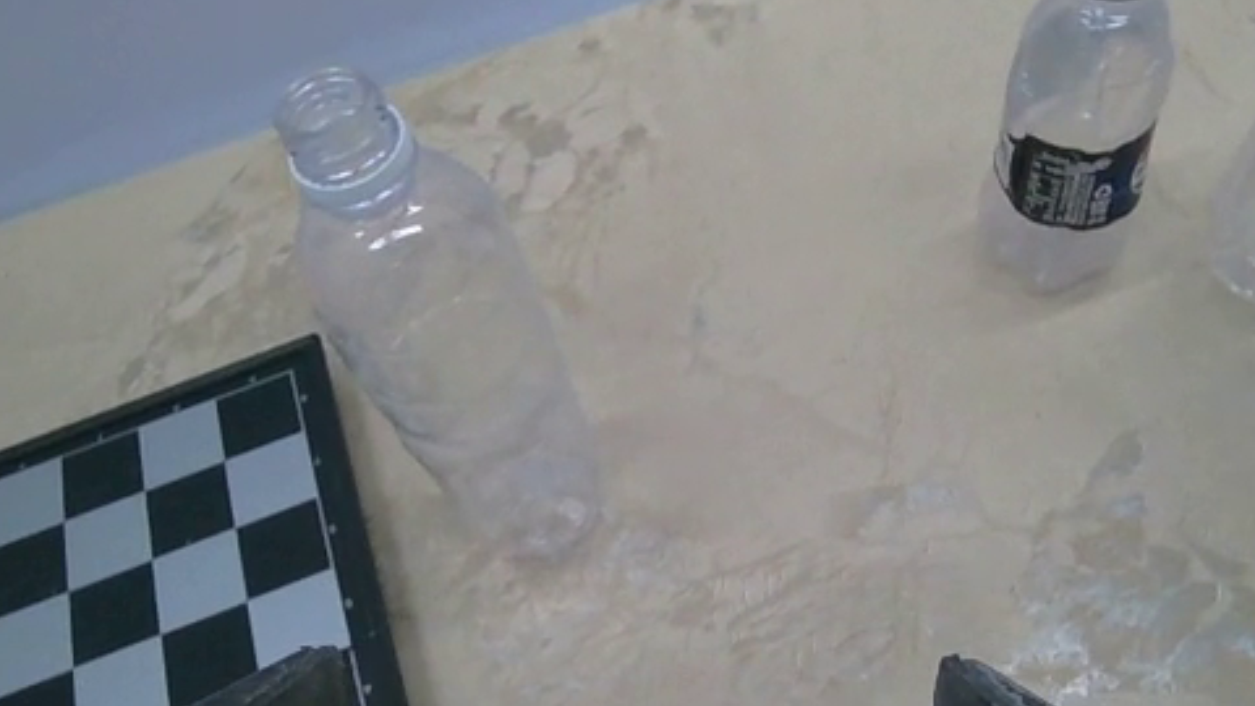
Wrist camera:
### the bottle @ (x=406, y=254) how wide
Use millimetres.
roughly 61 mm

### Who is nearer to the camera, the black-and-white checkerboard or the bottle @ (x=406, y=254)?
the bottle

